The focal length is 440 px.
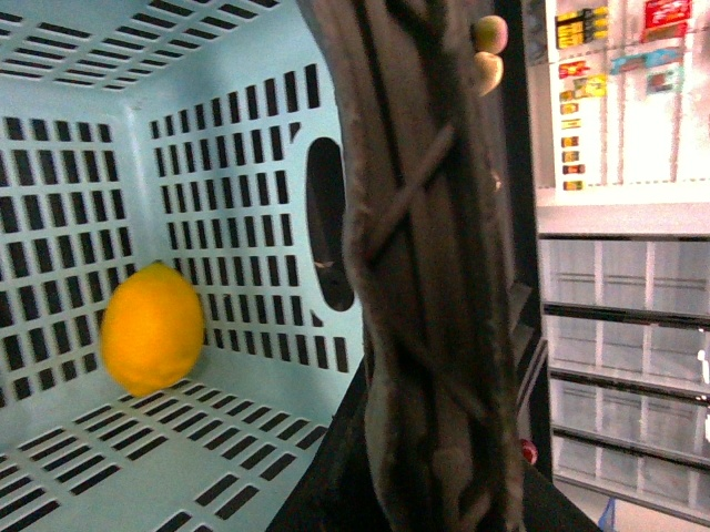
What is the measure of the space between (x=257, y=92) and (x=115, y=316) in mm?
175

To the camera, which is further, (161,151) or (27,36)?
(161,151)

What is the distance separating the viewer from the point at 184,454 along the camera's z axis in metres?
0.249

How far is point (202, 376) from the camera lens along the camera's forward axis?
1.057 feet

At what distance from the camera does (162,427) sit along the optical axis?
0.892ft

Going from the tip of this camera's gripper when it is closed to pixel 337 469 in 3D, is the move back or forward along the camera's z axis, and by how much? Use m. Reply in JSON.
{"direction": "back", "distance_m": 0.031}

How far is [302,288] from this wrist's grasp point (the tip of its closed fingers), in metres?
0.178

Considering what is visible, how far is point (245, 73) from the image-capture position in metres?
0.252

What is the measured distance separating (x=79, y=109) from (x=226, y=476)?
0.242 meters

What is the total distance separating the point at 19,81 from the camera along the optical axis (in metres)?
0.247

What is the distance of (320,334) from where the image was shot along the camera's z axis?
274 millimetres

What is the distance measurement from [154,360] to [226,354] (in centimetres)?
4.7

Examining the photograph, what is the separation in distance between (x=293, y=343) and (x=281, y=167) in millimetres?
110

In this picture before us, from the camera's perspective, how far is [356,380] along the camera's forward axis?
0.087m

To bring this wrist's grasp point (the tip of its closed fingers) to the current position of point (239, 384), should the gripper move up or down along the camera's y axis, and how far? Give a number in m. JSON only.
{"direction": "down", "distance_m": 0.056}

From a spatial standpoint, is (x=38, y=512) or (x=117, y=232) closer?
(x=38, y=512)

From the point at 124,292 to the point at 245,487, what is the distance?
16.0 cm

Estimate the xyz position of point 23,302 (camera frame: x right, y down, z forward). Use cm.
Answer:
(-19.9, 1.8, 26.4)

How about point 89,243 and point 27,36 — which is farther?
point 89,243

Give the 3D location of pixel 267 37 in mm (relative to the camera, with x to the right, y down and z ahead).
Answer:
(-46, -126, 235)

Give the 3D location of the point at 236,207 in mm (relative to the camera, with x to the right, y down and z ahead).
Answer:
(-75, -41, 283)

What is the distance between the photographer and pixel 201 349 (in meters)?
0.323

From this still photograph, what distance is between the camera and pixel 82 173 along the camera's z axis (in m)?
0.288

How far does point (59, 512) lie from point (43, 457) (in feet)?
0.186

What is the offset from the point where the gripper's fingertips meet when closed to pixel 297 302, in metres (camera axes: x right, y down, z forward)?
(-0.044, -0.003, 0.176)
